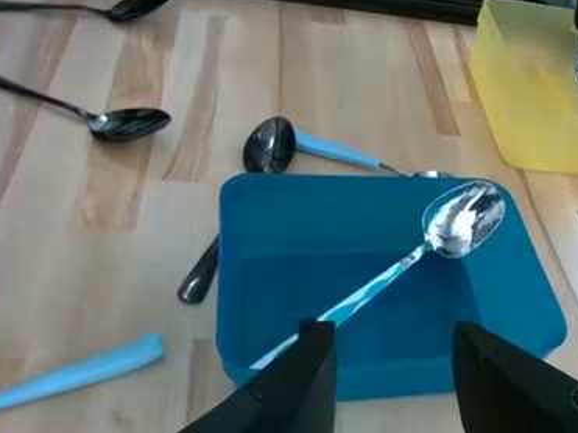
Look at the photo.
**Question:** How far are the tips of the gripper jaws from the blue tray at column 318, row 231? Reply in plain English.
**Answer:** The blue tray at column 318, row 231 is located 238 mm from the end effector's fingertips.

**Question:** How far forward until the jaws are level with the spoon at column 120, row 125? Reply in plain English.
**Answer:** In the pointing direction, the distance still to close between the jaws and the spoon at column 120, row 125 is 295 mm.

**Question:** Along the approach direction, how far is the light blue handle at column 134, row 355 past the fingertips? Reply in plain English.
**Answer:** Looking down the gripper's axis, the fingertips are behind the light blue handle at column 134, row 355 by 148 mm.

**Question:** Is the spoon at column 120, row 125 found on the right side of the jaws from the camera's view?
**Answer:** No

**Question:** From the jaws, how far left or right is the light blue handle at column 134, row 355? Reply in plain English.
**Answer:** I need to move sideways to line up with the light blue handle at column 134, row 355, and the move is 134 mm left.

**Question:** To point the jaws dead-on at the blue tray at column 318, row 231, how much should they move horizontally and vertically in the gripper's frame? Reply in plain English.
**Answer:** To center the blue tray at column 318, row 231 on the tool axis, the gripper moves 38 mm left and 44 mm down.

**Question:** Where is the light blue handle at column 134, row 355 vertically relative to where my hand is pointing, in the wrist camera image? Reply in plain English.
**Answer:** The TCP, moving up or down in the tool frame to center on the light blue handle at column 134, row 355, needs to go 90 mm down.

